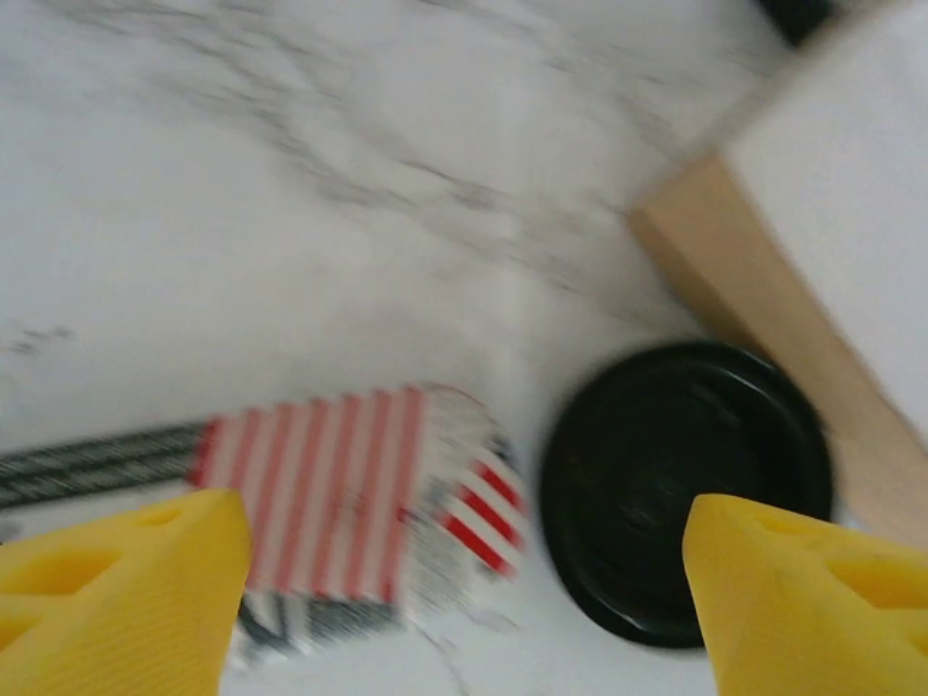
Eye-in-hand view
**Question:** A lid slides in horizontally and hides the striped packet at (334, 500) only after hiding the black round lid at (689, 486). From which side of the image does it enter: left or right?
**Answer:** right

**Question:** Starting at the middle of the photo, does the path to the cardboard box at (740, 276) head towards or away from the left border?
**Answer:** away from

**Question:** To crop this photo so the black round lid at (689, 486) is cut out but the striped packet at (334, 500) stays in, which side should be trimmed: left or right?
**Answer:** right

**Question:** Would the cardboard box at (740, 276) have to move leftward in the picture to reach its centre?
**Answer:** yes

